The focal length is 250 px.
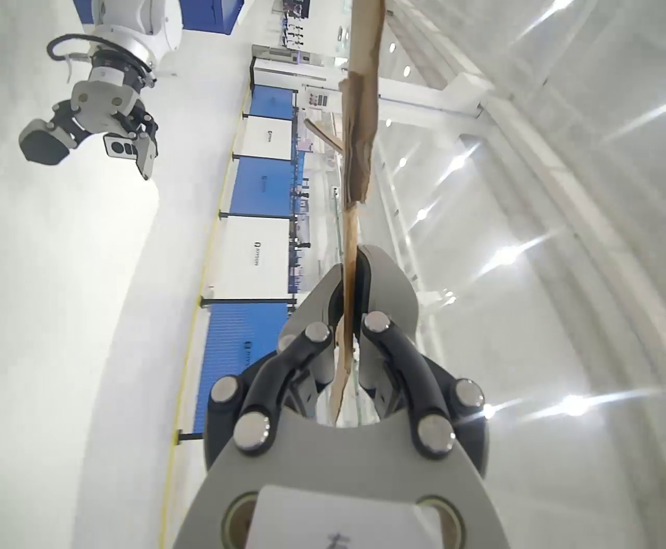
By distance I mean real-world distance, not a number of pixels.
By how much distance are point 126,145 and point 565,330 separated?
450.7cm

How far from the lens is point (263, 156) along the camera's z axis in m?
4.973

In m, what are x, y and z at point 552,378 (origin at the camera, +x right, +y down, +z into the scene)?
(2.824, 1.516, 3.264)

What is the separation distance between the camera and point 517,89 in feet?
12.732

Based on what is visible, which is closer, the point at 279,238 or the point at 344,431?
the point at 344,431

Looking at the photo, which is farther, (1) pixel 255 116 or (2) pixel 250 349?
(1) pixel 255 116

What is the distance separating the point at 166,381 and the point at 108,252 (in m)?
2.586

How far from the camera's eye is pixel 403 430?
0.060 metres

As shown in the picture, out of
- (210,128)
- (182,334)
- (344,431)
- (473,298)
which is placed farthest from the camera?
(473,298)

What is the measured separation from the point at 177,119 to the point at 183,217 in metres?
1.050

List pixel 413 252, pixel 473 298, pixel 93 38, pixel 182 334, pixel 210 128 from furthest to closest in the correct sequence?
pixel 413 252 > pixel 473 298 > pixel 210 128 > pixel 182 334 > pixel 93 38

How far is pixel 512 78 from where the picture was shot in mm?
3906

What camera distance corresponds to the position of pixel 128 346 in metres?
1.823

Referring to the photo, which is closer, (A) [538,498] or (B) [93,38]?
(B) [93,38]

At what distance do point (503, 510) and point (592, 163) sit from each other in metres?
5.051

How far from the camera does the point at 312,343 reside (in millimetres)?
85

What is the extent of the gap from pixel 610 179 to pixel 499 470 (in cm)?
435.8

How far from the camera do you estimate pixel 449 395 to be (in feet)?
0.233

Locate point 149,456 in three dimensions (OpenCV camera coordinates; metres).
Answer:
(-1.702, 1.681, 2.019)

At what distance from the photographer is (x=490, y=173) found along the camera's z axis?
443.5cm

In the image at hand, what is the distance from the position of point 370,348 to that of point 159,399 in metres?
3.089

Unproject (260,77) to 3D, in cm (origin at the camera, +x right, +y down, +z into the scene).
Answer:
(-170.9, -397.4, 506.8)

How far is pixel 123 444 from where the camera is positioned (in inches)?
66.17
